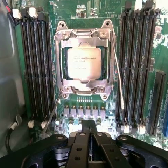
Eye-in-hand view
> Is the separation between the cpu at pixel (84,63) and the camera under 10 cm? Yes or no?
No.
